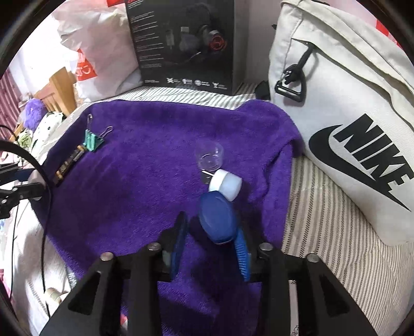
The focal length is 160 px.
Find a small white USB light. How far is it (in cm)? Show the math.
Location: (225, 183)
Edges: (211, 178), (239, 191)
Size in pixels = √((239 − 211)² + (191 − 178)²) = 31 px
Actual size ≈ 2.5 cm
Depth = focal length × actual size / size in pixels = 160 × 2.5 / 31 = 12.9 cm
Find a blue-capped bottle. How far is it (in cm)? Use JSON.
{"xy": [216, 219], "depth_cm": 10.3}
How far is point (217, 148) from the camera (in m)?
0.172
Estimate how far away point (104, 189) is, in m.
0.154
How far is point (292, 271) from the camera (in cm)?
6.4
